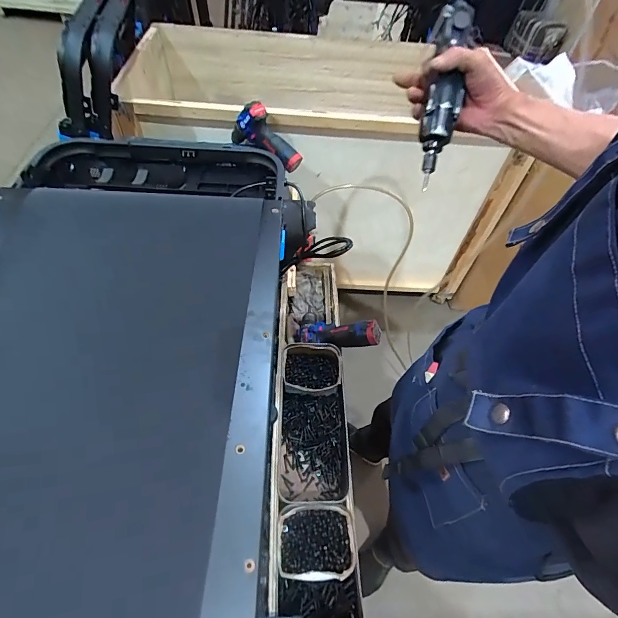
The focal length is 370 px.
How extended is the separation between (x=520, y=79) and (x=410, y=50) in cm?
47.1

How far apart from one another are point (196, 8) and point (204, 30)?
272 millimetres

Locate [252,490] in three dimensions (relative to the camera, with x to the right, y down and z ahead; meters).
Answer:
(-0.061, 0.195, 0.400)

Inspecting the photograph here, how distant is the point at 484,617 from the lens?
105.0cm

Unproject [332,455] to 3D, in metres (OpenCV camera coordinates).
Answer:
(0.046, 0.285, 0.726)

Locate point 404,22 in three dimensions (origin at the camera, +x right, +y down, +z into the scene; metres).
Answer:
(0.445, -1.339, 1.739)

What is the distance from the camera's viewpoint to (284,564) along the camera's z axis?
59.1 centimetres

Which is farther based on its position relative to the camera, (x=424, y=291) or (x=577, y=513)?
(x=424, y=291)

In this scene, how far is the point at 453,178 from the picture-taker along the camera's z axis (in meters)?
1.31

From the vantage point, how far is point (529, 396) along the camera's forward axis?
239 millimetres

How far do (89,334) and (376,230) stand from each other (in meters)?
1.14

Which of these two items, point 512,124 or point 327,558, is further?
point 327,558

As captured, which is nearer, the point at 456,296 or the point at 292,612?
the point at 292,612

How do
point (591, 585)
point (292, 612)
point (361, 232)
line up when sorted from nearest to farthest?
point (591, 585)
point (292, 612)
point (361, 232)

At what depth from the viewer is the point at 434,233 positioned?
1468 millimetres

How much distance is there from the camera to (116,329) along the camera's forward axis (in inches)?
23.30

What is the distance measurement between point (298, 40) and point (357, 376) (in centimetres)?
142.2

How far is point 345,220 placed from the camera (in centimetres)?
140.3

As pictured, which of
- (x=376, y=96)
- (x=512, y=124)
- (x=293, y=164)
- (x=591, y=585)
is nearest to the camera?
(x=591, y=585)

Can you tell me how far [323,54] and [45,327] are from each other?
58.18 inches

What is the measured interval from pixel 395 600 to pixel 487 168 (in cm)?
139.1

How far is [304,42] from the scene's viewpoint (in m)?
1.45

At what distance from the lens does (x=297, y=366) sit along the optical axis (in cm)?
81.2
